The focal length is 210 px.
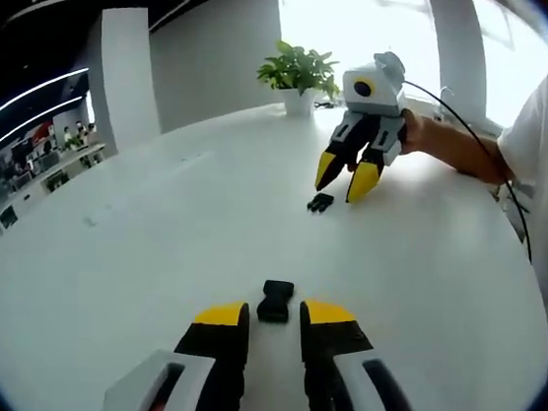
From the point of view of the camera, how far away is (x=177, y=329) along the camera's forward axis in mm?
113

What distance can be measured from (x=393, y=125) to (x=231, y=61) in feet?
8.269

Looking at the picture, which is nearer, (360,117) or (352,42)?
(360,117)

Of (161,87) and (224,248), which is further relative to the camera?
(161,87)

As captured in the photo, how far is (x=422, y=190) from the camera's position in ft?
0.807

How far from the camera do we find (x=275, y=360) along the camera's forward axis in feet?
0.317

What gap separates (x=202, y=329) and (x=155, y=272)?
0.110 metres

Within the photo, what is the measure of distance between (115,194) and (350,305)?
0.414m

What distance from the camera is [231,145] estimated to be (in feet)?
1.615

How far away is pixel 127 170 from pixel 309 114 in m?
0.758

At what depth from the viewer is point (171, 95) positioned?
254.3 centimetres

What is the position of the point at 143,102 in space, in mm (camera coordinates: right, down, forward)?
(-1557, -1252, 1929)

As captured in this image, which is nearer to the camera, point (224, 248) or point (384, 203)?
point (224, 248)

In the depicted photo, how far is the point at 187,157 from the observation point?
1.470 ft

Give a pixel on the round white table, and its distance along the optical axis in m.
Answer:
(141, 253), 0.179 m

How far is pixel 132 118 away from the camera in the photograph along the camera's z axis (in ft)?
6.179

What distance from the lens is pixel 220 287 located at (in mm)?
146

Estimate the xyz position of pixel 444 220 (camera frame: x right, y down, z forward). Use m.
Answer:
(0.200, 0.017, 0.186)
